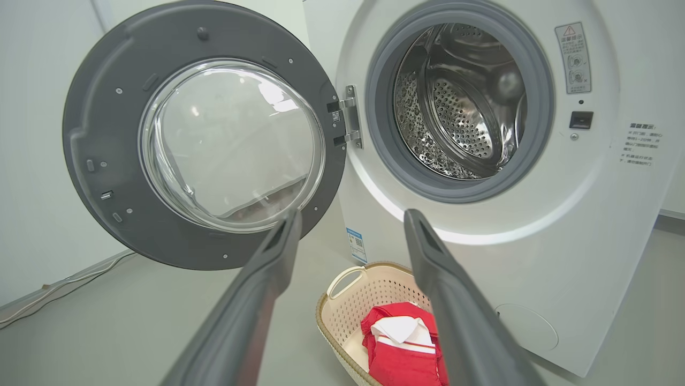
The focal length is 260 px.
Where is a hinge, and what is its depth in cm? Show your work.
Position in the image: (350, 114)
Edges: (347, 86), (353, 141)
Size in the image = √((353 − 347)² + (141 − 86)²) = 55 px
Real size ≈ 11.7 cm
Depth = focal length × real size ÷ size in the image = 260 × 11.7 ÷ 55 = 55.3 cm
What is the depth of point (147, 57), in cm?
34.9
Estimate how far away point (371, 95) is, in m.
0.527
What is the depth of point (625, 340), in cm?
50.0
